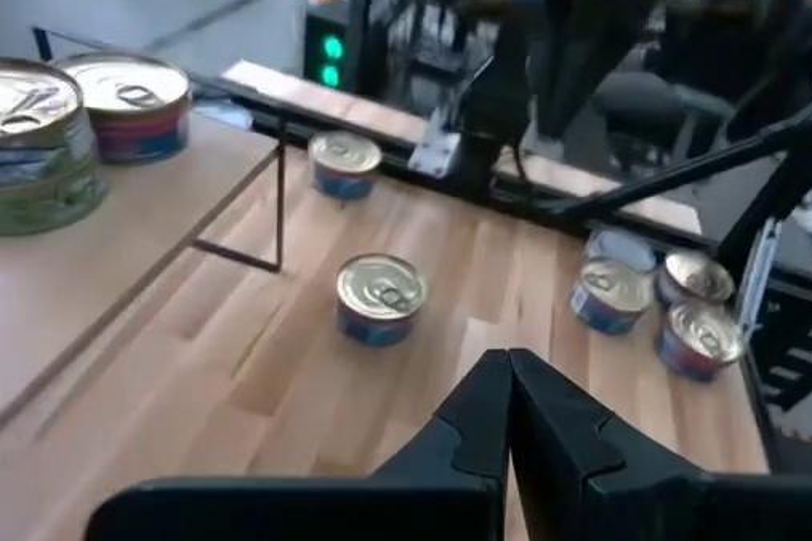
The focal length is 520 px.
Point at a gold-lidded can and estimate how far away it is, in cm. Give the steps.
Pixel: (345, 154)
Edge pixels: (310, 154), (374, 175)
Size in pixels = sqrt((374 - 310)^2 + (175 - 154)^2) = 67 px
Actual size ≈ 7.8 cm
Distance from the camera = focal length * actual size / size in pixels = 520 * 7.8 / 67 = 60.5 cm
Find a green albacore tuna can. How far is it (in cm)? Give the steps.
Pixel: (24, 184)
Edge pixels: (28, 61), (28, 232)
Size in pixels = 232 - 61 = 171 px
Actual size ≈ 9.9 cm
Distance from the camera = focal length * actual size / size in pixels = 520 * 9.9 / 171 = 30.1 cm
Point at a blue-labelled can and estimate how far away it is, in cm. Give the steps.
Pixel: (381, 285)
Edge pixels: (381, 255), (381, 346)
Size in pixels = 346 - 255 = 91 px
Actual size ≈ 9.0 cm
Distance from the camera = focal length * actual size / size in pixels = 520 * 9.0 / 91 = 51.4 cm
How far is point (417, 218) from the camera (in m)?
0.639
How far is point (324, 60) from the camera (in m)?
2.045
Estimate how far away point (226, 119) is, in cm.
62.9
